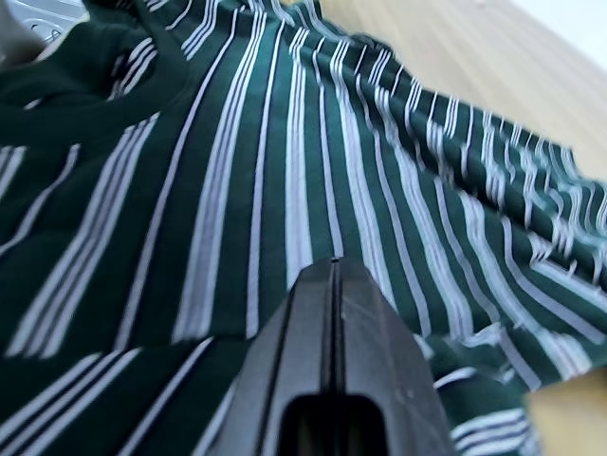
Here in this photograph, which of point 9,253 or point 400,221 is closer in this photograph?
point 9,253

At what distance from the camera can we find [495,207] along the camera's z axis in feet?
0.730

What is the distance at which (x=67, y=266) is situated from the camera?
129 millimetres

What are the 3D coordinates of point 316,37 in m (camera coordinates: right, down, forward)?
(0.006, -0.206, 0.289)

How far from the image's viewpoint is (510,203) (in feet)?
0.737

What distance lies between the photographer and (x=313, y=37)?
11.34 inches

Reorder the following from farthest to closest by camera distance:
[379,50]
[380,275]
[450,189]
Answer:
1. [379,50]
2. [450,189]
3. [380,275]

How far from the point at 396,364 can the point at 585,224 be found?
0.948 feet

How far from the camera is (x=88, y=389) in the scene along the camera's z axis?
4.33 inches

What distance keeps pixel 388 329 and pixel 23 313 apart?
143mm

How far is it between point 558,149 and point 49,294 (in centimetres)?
44.9

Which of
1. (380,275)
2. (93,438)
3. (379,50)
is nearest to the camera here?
(93,438)

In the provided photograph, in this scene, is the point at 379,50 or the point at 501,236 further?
the point at 379,50

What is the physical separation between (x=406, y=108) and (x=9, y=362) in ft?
0.968

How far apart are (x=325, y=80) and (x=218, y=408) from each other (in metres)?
0.259

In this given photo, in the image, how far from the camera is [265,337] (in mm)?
64

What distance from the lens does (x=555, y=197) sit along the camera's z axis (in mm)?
258

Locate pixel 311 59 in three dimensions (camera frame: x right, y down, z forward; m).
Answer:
(0.001, -0.168, 0.264)

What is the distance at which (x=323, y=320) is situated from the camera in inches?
2.54

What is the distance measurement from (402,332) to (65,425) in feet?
0.398

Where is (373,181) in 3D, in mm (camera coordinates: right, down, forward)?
(45, -43, 203)

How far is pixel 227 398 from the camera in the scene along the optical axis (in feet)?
0.318

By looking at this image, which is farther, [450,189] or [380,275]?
[450,189]
